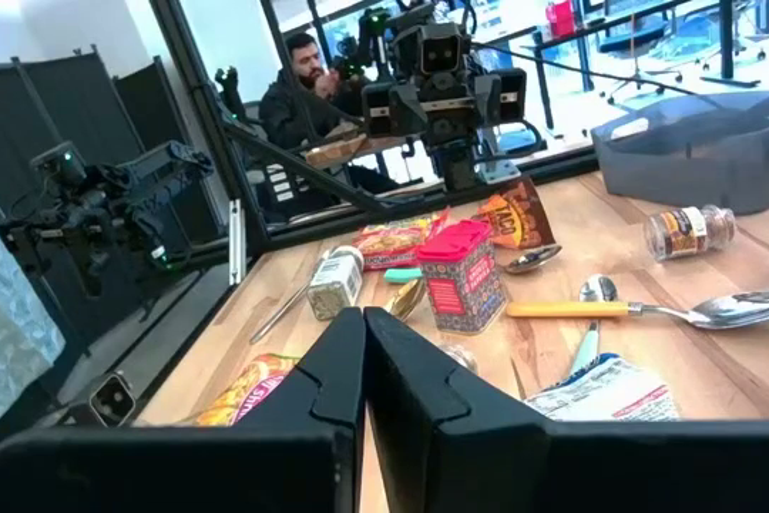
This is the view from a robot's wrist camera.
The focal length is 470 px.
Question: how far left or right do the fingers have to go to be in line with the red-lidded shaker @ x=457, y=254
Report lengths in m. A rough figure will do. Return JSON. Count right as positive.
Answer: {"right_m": 0.10}

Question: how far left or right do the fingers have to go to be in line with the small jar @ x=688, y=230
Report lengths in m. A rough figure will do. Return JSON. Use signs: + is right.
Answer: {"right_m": 0.30}

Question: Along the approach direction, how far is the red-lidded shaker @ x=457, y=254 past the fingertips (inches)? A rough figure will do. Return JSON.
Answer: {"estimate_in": 11}

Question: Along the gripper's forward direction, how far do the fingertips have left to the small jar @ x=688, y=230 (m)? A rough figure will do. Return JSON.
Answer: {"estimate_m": 0.28}

